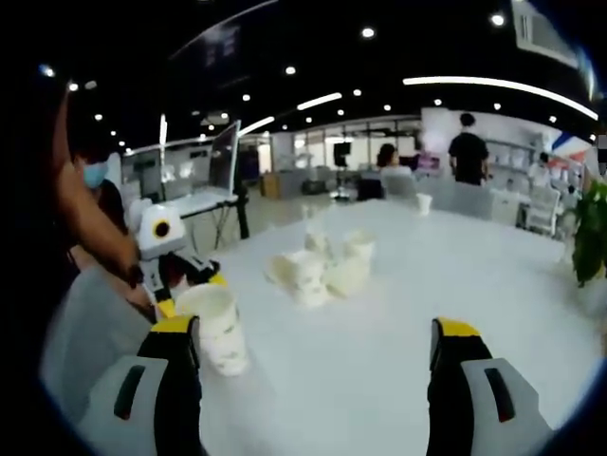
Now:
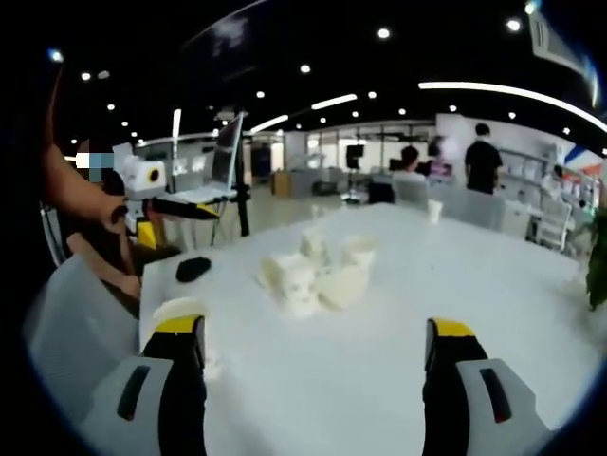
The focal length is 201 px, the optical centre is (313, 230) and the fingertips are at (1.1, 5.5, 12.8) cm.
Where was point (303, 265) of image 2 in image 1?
[312, 259]
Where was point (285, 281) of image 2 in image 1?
[299, 275]
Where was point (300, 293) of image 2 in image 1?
[312, 284]
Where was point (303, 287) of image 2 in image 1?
[315, 279]
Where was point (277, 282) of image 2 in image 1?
[289, 277]
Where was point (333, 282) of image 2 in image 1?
[339, 274]
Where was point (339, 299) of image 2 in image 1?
[344, 289]
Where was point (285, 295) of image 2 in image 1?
[299, 288]
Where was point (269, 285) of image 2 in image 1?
[280, 280]
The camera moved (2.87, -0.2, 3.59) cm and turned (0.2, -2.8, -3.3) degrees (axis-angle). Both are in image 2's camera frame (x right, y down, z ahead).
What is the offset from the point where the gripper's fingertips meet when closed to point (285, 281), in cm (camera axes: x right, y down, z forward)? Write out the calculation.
In image 1: (299, 275)
Lens distortion: small
With the camera's turn undone = (299, 275) rotated by (-0.2, 2.8, 3.3) degrees = (306, 275)
Parallax in x = 306 - 285 = 21 px
Pixels from centre = 306 - 313 = -7 px
Depth = (focal length × move right - pixels from centre × move ahead) / parallax = (201 × 2.87 - (-7) × 3.59) / 21 = (576.87 - (-25.13)) / 21 = 602 / 21 = 28.7 cm
Right of the camera ≈ -4.0 cm
Down from the camera ≈ 7.5 cm
Offset = (right, down, depth) - fingertips = (-4.0, 7.5, 28.7) - (1.1, 5.5, 12.8) = (-5.1, 2.0, 15.9) cm
If I closed now, would that point be between the fingertips? no
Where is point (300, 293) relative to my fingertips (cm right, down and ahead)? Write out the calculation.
In image 1: (312, 284)
Lens distortion: small
With the camera's turn undone = (312, 284) rotated by (-0.2, 2.8, 3.3) degrees = (319, 285)
Parallax in x = 319 - 300 = 19 px
Pixels from centre = 319 - 313 = 6 px
Depth = (focal length × move right - pixels from centre × move ahead) / parallax = (201 × 2.87 - 6 × 3.59) / 19 = (576.87 - 21.54) / 19 = 555.33 / 19 = 29.2 cm
Right of the camera ≈ -1.9 cm
Down from the camera ≈ 9.5 cm
Offset = (right, down, depth) - fingertips = (-1.9, 9.5, 29.2) - (1.1, 5.5, 12.8) = (-3.0, 4.0, 16.4) cm
If I closed now, would that point be between the fingertips? no
